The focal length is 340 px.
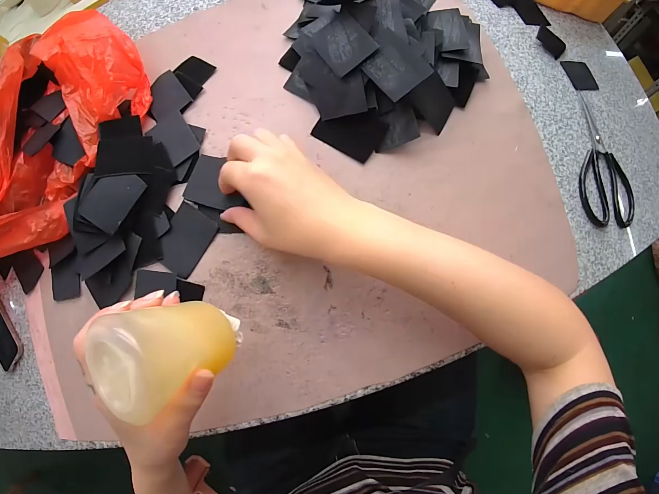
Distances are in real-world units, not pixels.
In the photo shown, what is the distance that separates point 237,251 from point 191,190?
81mm

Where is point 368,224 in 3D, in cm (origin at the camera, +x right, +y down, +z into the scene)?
(2.9, -1.6, 24.8)

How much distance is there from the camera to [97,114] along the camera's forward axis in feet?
0.948

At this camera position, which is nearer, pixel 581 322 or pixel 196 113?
pixel 581 322

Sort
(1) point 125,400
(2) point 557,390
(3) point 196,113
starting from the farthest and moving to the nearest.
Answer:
(3) point 196,113, (2) point 557,390, (1) point 125,400

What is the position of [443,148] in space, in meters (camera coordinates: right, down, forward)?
(0.125, -0.106, 0.340)

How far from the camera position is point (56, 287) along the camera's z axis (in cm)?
30.9

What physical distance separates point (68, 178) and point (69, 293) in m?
0.136

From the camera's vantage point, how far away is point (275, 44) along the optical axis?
1.164 ft

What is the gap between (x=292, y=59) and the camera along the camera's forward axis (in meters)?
0.344

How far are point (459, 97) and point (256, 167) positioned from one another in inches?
9.96

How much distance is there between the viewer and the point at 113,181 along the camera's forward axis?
11.53 inches

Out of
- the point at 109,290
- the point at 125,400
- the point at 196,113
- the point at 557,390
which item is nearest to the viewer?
the point at 125,400

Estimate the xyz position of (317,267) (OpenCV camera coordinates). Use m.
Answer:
(-0.011, 0.020, 0.324)

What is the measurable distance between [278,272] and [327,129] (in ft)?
0.511

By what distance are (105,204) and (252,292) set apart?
7.11 inches

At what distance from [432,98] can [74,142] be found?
0.414m

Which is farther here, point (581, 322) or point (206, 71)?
point (206, 71)

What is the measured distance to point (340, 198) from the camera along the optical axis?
0.260m

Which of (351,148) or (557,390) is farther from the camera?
(351,148)

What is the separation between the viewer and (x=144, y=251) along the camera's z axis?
31.5cm

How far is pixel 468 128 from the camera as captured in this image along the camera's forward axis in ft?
1.130

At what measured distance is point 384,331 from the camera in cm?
31.7
